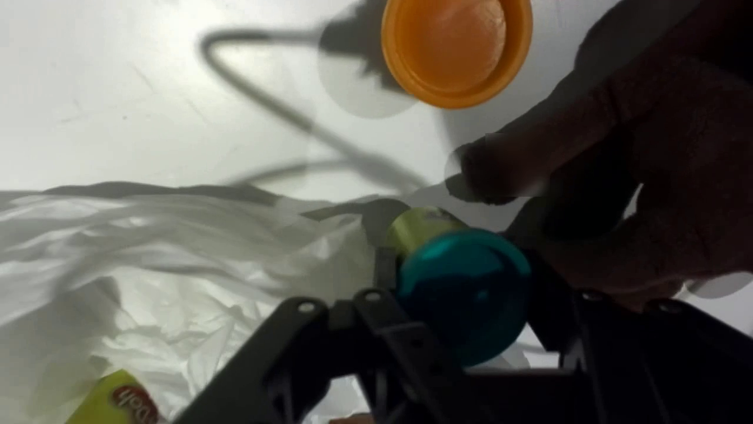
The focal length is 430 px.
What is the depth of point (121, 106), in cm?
19.9
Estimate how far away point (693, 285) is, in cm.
26.7
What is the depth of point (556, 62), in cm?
20.8
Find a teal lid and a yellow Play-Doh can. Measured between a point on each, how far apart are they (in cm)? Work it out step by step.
Teal lid: pixel (467, 294), depth ≈ 15.2 cm
Yellow Play-Doh can: pixel (115, 403), depth ≈ 22.0 cm
Offset across the image ≈ 17.9 cm
Depth offset = 22.0 - 15.2 = 6.8 cm
Distance = sqrt(offset across the image^2 + depth offset^2) = sqrt(17.9^2 + 6.8^2) = 19.1 cm
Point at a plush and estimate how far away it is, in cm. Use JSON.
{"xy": [676, 176], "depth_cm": 17.0}
